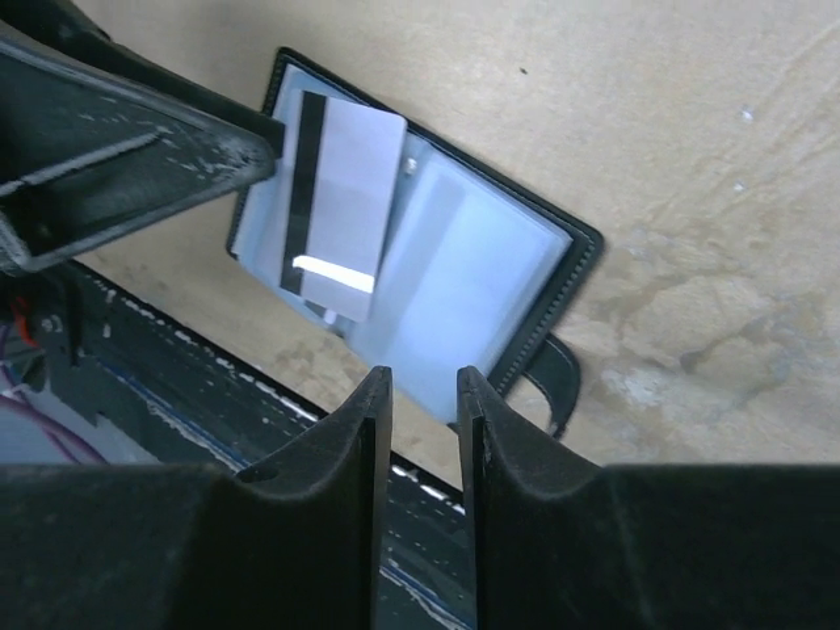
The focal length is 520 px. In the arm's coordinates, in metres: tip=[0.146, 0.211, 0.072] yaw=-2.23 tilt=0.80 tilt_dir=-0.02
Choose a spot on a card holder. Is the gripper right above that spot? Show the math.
Card holder: at (486, 263)
Where the gripper would land: (502, 329)
Offset right in the picture: about -0.006 m
Offset up in the picture: about 0.026 m
Picture right, in the arm's axes = (cos(yaw), sin(yaw)) = (cos(-2.23), sin(-2.23)) = (-0.612, -0.790)
Picture up, in the arm's axes = (-sin(yaw), cos(yaw)) = (0.790, -0.612)
Move = offset right * picture right + offset up * picture up = -0.006 * (-0.612, -0.790) + 0.026 * (0.790, -0.612) = (0.024, -0.011) m
Goal = tip + move = (0.146, 0.211) + (0.024, -0.011) = (0.170, 0.200) m
Distance to move = sqrt(0.024^2 + (-0.011)^2) = 0.026 m
Lined up (within 0.02 m)? 0.026 >= 0.02, so no
